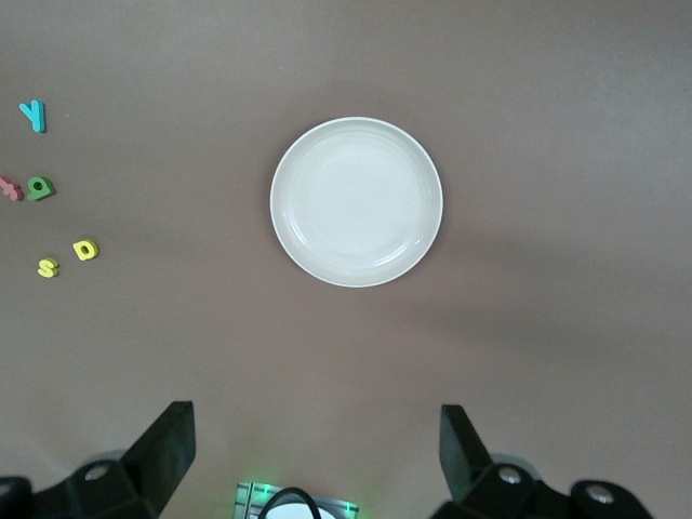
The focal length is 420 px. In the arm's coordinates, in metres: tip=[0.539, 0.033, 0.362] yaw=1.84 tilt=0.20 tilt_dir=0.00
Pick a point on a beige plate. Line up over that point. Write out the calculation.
Beige plate: at (356, 203)
Spot straight below the gripper: (352, 220)
Gap right in the image ≈ 0.004 m
Gap up in the image ≈ 0.020 m
Image right, in the arm's axes = (cos(yaw), sin(yaw)) = (cos(1.84), sin(1.84)) = (-0.266, 0.964)
Image up, in the arm's axes = (-sin(yaw), cos(yaw)) = (-0.964, -0.266)
Move = gap right × image right + gap up × image up = 0.004 × (-0.266, 0.964) + 0.020 × (-0.964, -0.266) = (-0.020, -0.001) m
Goal = tip + move = (0.539, 0.033) + (-0.020, -0.001) = (0.519, 0.032) m
Length of the move = √((-0.020)² + (-0.001)²) = 0.02002 m
Already lined up (within 0.02 m)? 0.02002 ≥ 0.02, so no
